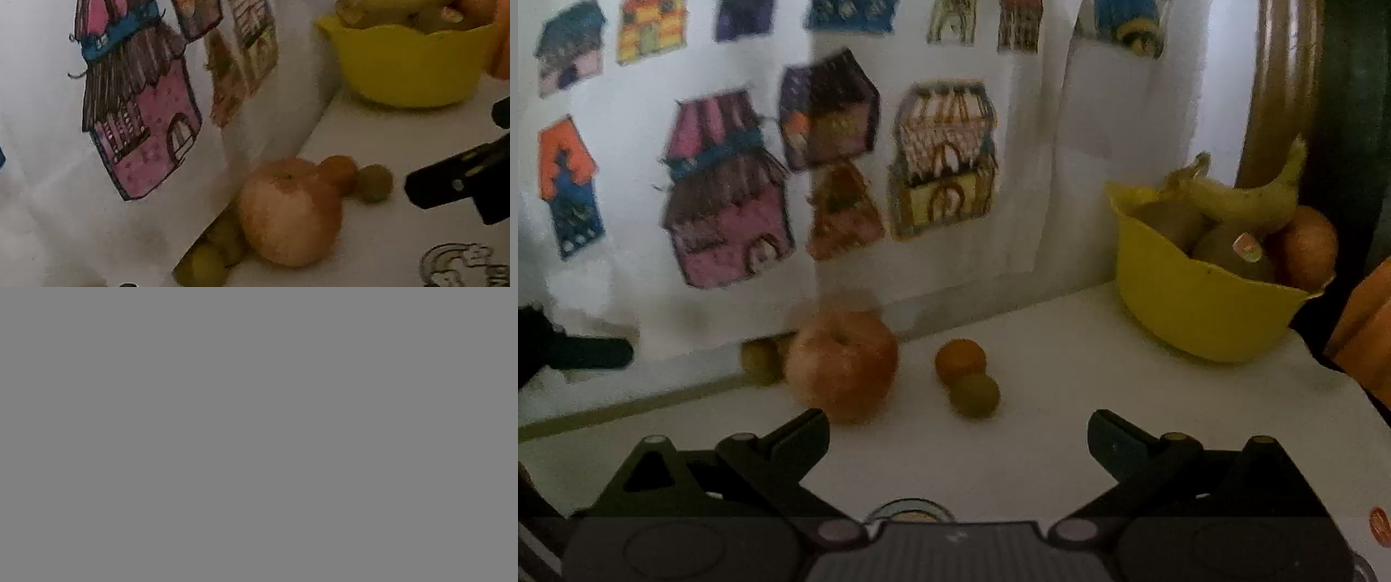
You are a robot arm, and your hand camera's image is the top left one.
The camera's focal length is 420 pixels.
For my lab report, what is the width of the small green fruit at (375,182)?
2.8 cm.
For my lab report, what is the width of the reddish-yellow apple at (293,212)?
6.0 cm.
Could you check which is nearer to the camera, the reddish-yellow apple at (293,212) or the small green fruit at (375,182)?
The reddish-yellow apple.
Next, the distance between the reddish-yellow apple at (293,212) and the small green fruit at (375,182).
9.9 cm.
